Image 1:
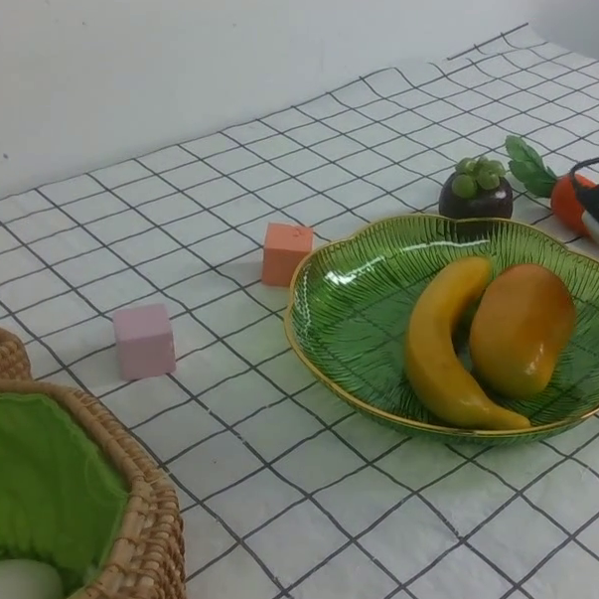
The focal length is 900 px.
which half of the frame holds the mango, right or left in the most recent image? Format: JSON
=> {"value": "right"}
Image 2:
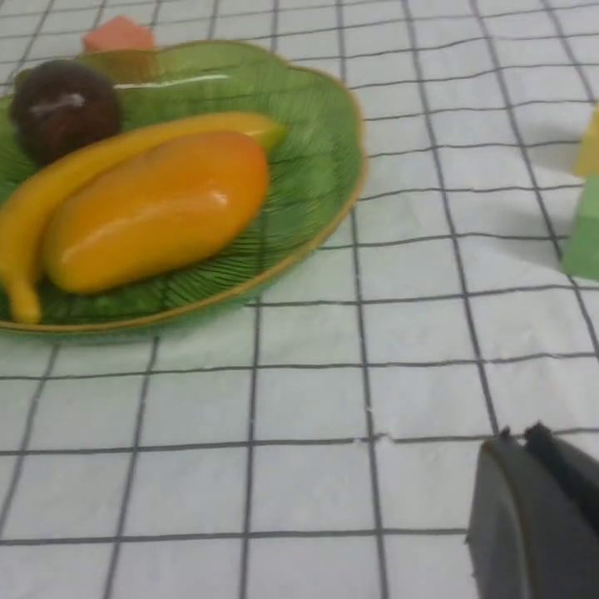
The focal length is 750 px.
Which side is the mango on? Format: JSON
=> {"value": "left"}
